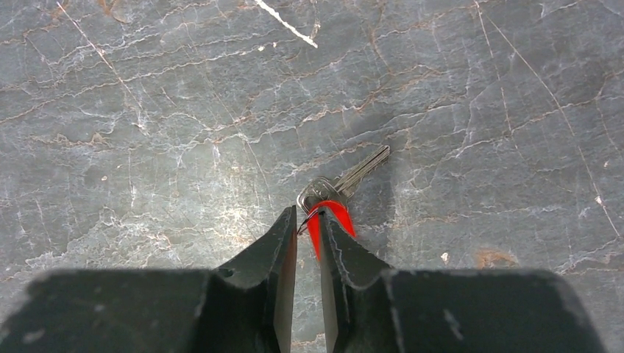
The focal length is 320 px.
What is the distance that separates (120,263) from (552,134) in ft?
0.769

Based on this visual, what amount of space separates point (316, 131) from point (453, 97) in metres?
0.067

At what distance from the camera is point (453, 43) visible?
0.145 meters

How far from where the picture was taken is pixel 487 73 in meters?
0.145

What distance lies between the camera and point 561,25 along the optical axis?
0.139 m

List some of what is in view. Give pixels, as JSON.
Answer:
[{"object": "red-headed key", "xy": [336, 212]}]

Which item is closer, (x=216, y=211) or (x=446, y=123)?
(x=446, y=123)

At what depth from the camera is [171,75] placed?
0.166 metres

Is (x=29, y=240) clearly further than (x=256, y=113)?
Yes

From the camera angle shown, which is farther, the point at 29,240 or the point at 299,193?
the point at 29,240

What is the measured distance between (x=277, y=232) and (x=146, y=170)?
0.337 feet

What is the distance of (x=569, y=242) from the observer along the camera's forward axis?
147 mm

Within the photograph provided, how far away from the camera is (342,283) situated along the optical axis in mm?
65

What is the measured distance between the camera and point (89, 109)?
0.175 m

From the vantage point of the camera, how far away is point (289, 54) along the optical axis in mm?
156

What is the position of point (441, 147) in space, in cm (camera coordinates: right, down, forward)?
(6.3, -1.4, 15.1)

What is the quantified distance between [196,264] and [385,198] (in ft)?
0.356

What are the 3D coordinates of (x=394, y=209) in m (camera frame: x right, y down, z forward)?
(0.042, 0.016, 0.157)
